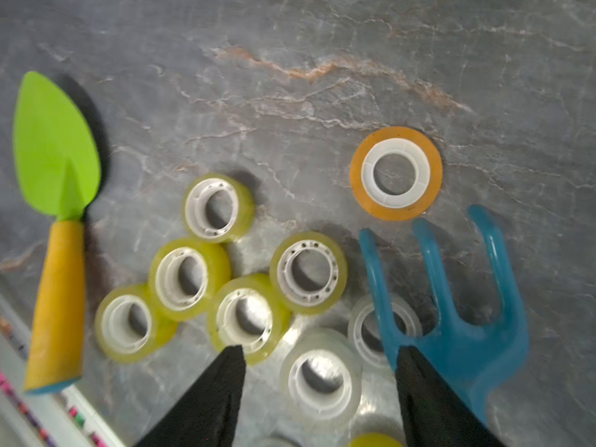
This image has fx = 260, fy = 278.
The camera is separated from the surface at (459, 122) by 150 millimetres.
The camera sees the surface at (285, 201) at a depth of 173 millimetres.
The camera sees the surface at (525, 143) at a depth of 140 millimetres.
As for the surface at (451, 419) and the surface at (178, 130), the farther away is the surface at (178, 130).
The distance separating the surface at (110, 214) and the surface at (178, 130) is roughly 78 millimetres.
